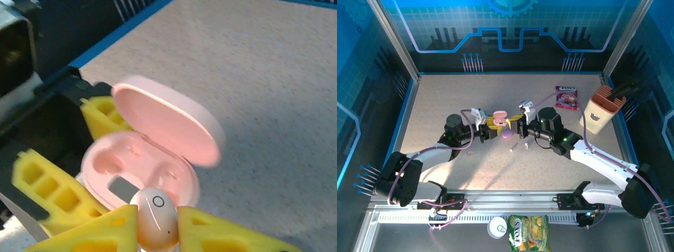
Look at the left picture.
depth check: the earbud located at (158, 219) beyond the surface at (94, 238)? yes
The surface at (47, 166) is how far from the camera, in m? The camera is 0.144 m from the surface at (47, 166).
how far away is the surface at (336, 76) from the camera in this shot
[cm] Its depth is about 42.7 cm.
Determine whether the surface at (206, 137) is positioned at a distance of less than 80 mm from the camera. no
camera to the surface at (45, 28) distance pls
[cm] The camera is 63.1 cm from the surface at (45, 28).
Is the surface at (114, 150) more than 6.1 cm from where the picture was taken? yes
